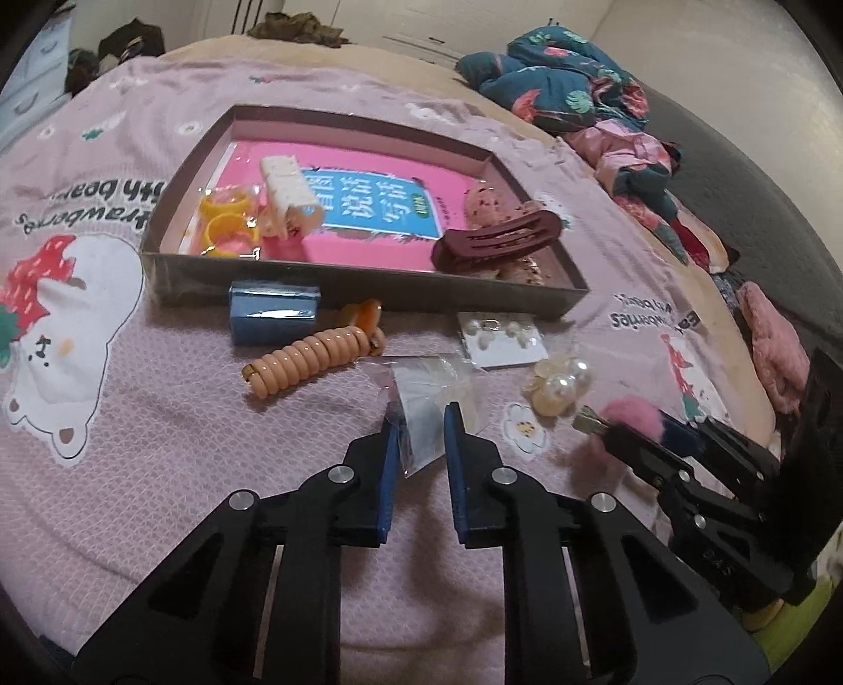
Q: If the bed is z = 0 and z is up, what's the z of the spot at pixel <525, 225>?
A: 3.7 centimeters
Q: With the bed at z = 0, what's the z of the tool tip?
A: 2.3 centimeters
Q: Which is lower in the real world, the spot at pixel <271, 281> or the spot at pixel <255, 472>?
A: the spot at pixel <255, 472>
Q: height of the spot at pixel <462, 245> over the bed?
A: 2.0 centimeters
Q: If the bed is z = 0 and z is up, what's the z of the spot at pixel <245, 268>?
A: 2.9 centimeters
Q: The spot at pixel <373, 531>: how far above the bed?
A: 6.6 centimeters
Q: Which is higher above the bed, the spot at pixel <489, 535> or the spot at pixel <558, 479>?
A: the spot at pixel <489, 535>
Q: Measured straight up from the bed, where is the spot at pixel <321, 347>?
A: 1.5 centimeters
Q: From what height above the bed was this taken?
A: 14.1 centimeters
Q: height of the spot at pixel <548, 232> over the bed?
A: 4.3 centimeters
